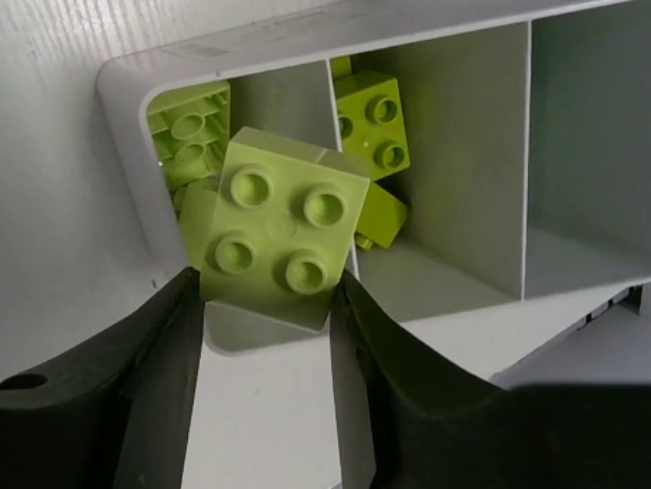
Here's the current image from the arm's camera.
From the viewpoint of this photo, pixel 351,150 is 7.0 in away.
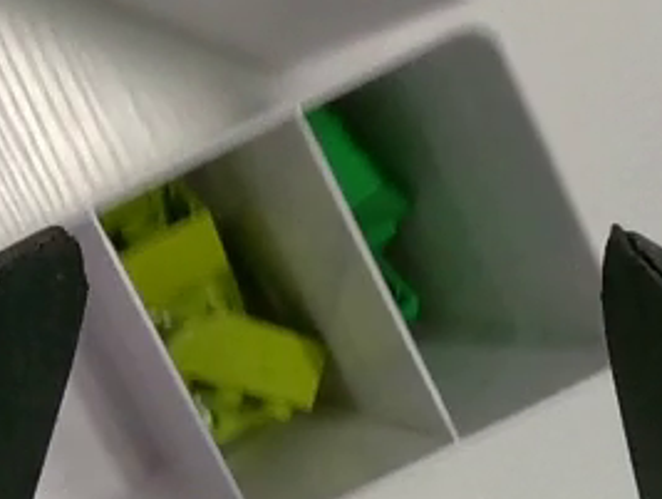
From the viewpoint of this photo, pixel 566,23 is 15.8 in away.
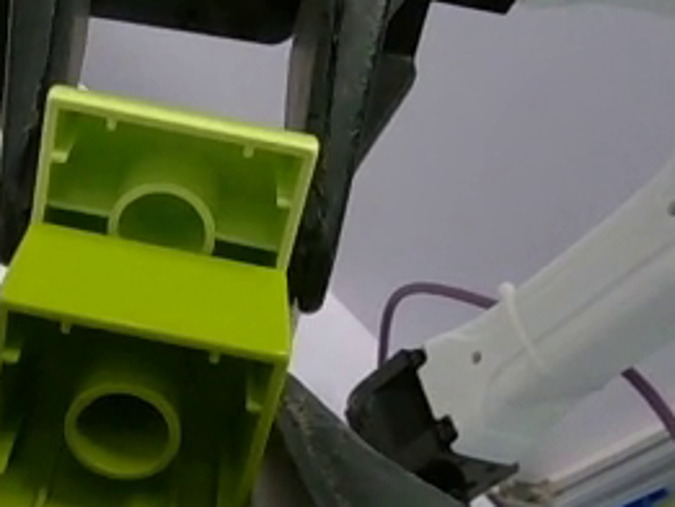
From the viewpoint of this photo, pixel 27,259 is 4.5 in away.
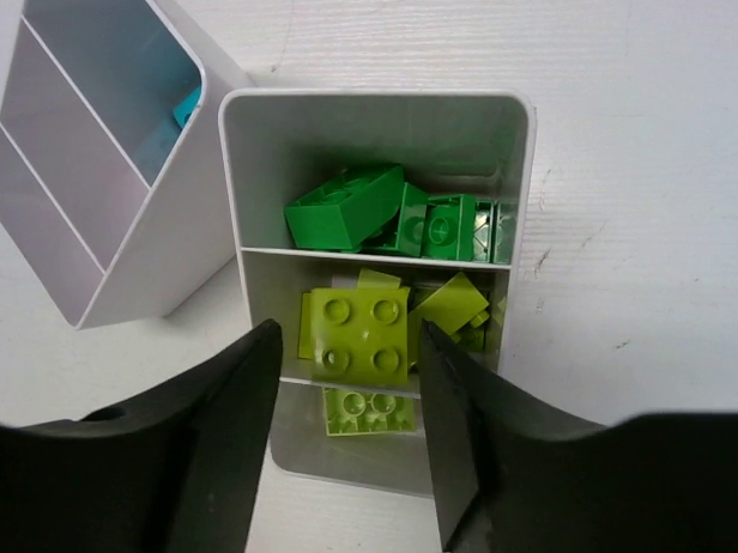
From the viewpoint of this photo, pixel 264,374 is 4.8 in away.
